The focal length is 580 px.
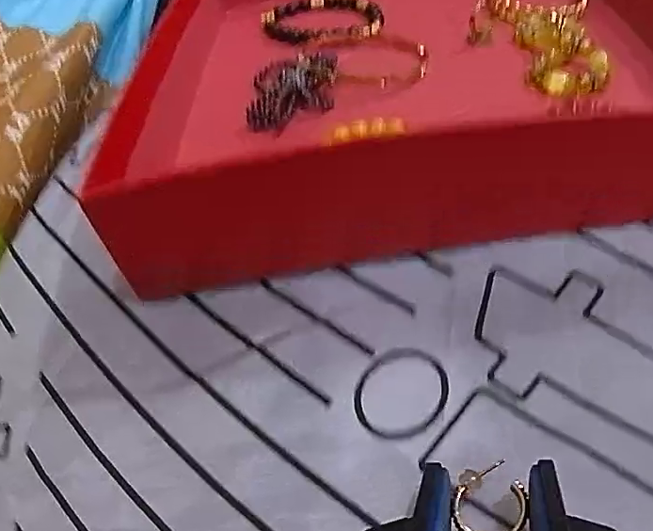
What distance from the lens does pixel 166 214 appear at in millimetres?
163

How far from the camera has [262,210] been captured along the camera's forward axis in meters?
0.16

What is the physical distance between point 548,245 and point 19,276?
203 mm

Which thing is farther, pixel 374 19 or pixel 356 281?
pixel 374 19

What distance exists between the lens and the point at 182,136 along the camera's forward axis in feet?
0.83

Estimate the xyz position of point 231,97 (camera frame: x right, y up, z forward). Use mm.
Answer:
(-48, 79, 268)

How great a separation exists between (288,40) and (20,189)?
15.6cm

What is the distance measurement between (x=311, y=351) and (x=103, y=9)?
0.935 ft

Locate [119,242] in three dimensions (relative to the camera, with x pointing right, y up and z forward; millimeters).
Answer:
(-64, 8, 170)

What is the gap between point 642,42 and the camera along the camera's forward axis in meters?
0.26

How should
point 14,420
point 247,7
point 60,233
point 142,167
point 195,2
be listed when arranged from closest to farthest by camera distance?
point 14,420, point 142,167, point 60,233, point 195,2, point 247,7

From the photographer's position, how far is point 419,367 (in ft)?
0.52

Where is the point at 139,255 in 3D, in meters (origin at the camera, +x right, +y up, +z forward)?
(-0.059, 0.004, 0.175)

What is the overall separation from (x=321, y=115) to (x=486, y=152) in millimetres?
110

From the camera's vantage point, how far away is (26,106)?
27.1cm

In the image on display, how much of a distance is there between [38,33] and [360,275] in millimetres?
281

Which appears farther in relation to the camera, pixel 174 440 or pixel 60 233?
pixel 60 233

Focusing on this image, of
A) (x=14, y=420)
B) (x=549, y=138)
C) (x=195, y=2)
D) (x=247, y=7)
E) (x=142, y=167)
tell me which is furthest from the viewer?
(x=247, y=7)

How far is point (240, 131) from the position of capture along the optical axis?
24.7 centimetres

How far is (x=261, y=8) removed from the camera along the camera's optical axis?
0.33 metres

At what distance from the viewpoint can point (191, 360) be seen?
0.570 feet

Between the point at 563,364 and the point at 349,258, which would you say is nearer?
the point at 563,364

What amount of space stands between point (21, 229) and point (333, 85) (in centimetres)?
15.7
